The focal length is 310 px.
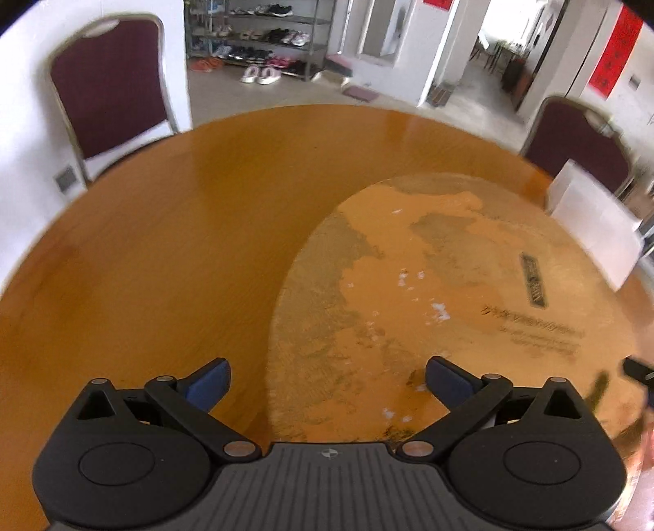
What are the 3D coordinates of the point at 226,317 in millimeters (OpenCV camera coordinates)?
(-83, 23, 226)

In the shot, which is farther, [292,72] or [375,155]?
[292,72]

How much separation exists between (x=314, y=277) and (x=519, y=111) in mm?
3847

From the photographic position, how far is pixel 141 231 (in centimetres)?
24.9

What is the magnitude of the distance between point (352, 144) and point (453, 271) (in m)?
0.264

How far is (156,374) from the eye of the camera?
0.627ft

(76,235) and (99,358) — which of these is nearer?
(99,358)

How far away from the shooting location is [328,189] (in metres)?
0.324

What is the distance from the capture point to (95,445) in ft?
0.156

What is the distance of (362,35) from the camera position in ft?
6.163

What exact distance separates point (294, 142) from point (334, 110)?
0.130m

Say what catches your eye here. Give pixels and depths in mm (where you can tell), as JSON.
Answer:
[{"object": "open doorway", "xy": [502, 44]}, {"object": "pale tiled floor", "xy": [261, 95], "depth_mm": 1904}, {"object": "metal shoe rack", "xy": [266, 34], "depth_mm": 1917}, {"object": "round wooden bench", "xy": [163, 228], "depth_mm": 255}]

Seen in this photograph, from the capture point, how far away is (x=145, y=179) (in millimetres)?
283

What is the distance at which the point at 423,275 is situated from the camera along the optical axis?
195mm

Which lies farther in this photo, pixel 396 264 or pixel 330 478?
pixel 396 264

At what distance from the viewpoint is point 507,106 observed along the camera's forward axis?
9.402 ft

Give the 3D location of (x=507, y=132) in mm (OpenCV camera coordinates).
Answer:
(1795, -1603, 2446)

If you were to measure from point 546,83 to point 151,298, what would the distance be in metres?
3.122
